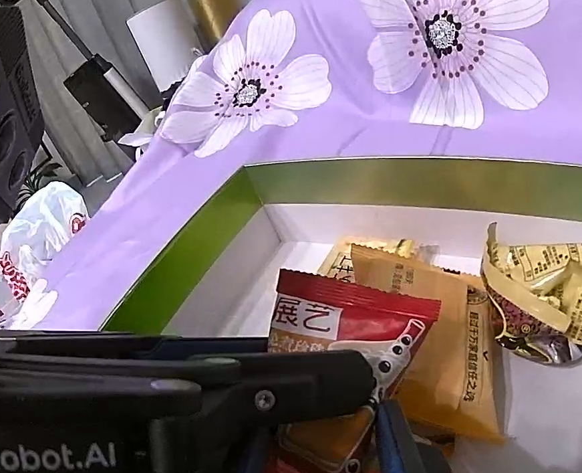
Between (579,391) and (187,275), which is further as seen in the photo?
(187,275)

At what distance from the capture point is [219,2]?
1.014 metres

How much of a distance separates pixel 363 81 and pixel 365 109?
0.118 ft

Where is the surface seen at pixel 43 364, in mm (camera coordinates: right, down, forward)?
(-52, 24, 71)

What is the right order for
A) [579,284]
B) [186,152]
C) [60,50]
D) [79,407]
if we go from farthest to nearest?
[60,50], [186,152], [579,284], [79,407]

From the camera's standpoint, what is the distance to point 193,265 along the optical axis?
24.6 centimetres

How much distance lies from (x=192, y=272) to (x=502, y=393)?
185 millimetres

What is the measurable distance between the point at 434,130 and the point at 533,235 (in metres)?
0.209

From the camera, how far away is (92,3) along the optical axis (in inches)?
49.00

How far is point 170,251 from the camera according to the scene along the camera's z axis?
232 mm

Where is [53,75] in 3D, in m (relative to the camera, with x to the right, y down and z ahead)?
(-1.184, -0.854, 1.701)

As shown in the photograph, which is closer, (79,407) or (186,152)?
(79,407)

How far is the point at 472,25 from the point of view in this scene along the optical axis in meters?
0.350

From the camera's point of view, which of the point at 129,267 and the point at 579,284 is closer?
the point at 579,284

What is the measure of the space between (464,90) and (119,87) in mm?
1154

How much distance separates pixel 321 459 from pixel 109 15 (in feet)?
5.284

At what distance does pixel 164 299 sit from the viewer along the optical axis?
22.8 cm

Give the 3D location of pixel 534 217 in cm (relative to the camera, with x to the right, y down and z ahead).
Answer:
(12.7, -1.4, 19.0)

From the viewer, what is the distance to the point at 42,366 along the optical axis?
0.229 feet

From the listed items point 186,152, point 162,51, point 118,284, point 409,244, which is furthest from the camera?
point 162,51

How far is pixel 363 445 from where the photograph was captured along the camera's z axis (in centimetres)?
10.1

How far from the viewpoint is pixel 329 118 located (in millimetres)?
478

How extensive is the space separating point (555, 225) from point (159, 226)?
0.347 m
